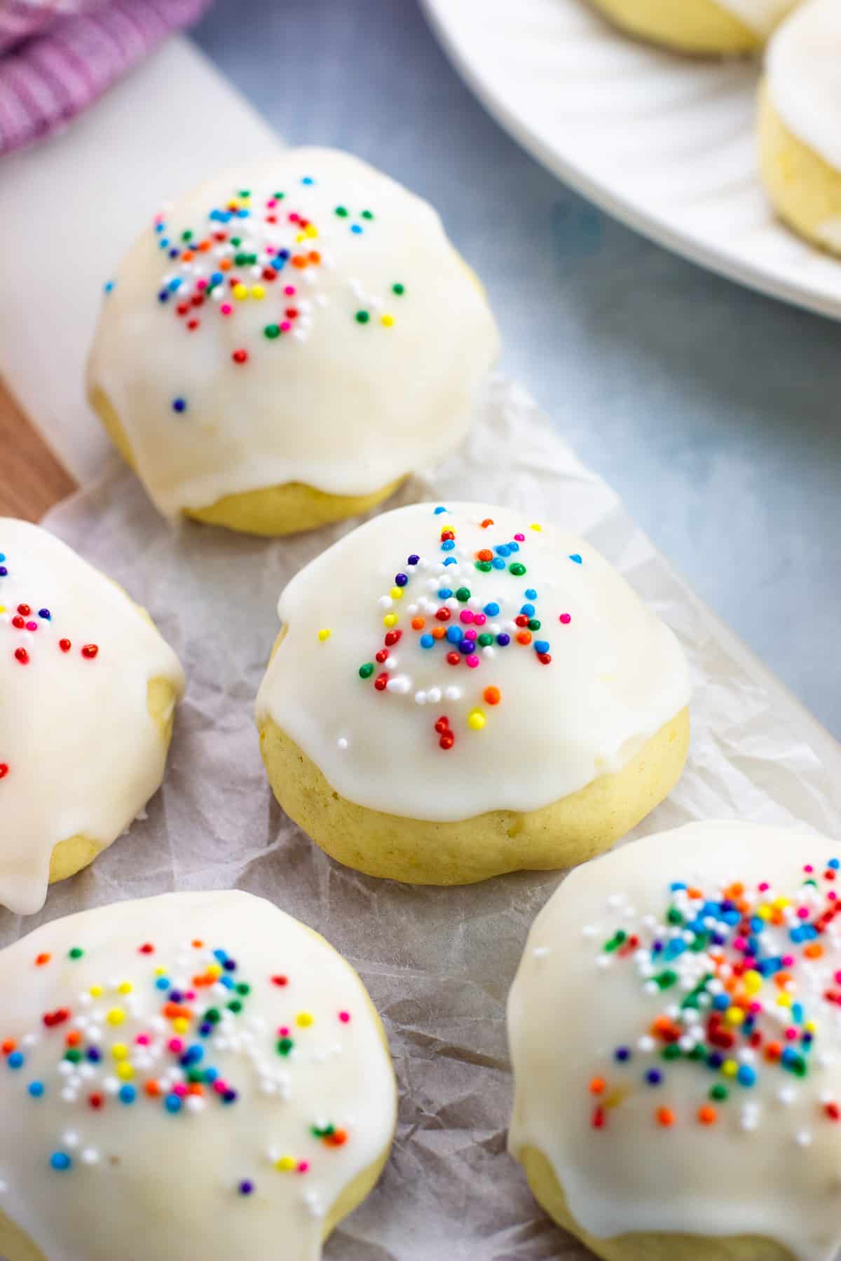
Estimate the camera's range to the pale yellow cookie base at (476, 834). 0.223 m
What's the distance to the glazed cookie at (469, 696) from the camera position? 0.220 m
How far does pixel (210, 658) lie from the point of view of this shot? 0.253 m
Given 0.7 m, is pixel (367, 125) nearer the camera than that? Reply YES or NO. YES
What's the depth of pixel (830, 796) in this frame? 0.232 m
